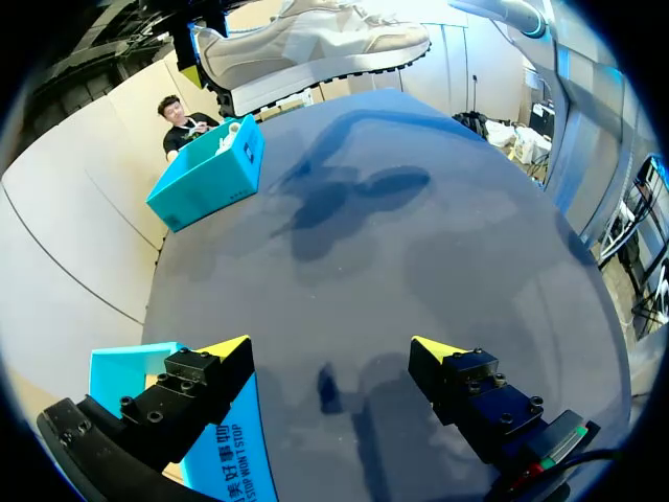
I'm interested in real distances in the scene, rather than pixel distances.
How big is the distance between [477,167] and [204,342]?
25.48 inches

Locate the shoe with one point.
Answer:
(315, 47)

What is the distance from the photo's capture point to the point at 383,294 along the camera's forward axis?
0.291 metres

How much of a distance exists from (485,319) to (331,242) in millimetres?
264

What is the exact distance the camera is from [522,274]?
0.243m

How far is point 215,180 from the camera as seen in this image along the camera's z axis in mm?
453

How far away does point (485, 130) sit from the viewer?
1612 mm

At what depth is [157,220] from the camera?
1.799 m

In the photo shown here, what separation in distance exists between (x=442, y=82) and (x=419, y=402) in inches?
101.90

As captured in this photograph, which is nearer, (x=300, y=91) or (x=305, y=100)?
(x=300, y=91)

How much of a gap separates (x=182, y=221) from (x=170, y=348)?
1.590ft

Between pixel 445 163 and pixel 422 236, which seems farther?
pixel 445 163

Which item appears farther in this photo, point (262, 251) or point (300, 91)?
point (262, 251)

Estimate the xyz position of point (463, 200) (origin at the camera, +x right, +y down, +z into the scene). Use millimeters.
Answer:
(243, -104, 348)

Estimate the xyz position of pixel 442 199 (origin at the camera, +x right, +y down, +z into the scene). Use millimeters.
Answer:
(202, -105, 360)

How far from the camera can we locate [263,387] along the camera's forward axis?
25.1 centimetres

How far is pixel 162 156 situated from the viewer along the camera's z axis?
1.774 metres

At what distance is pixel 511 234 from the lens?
28.2cm
